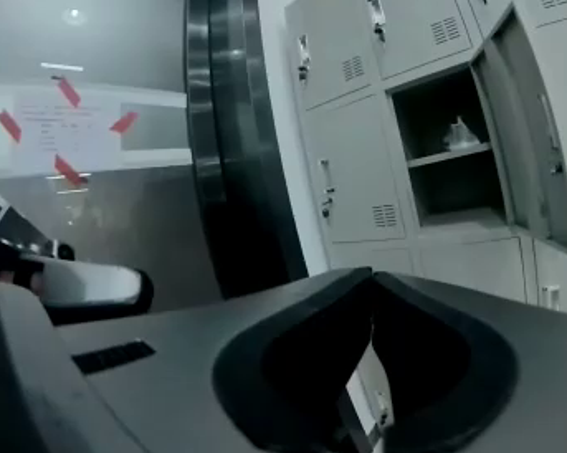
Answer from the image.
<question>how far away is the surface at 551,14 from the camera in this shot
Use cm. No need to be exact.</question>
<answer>around 19 cm</answer>
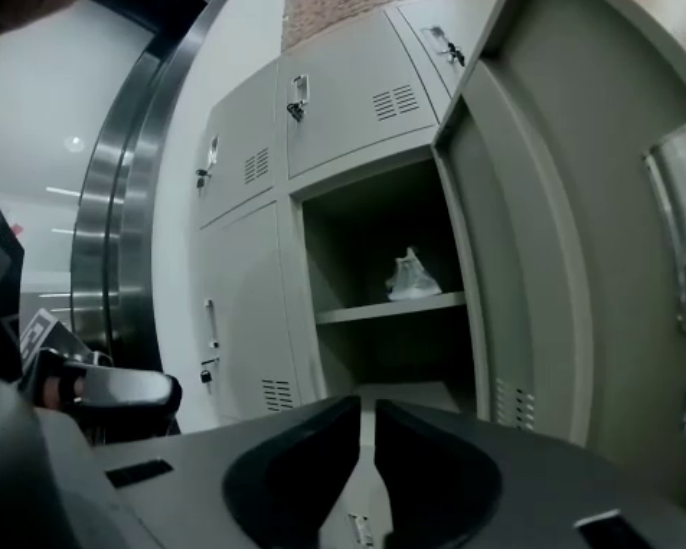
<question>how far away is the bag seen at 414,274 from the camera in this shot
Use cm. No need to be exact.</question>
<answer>around 35 cm</answer>
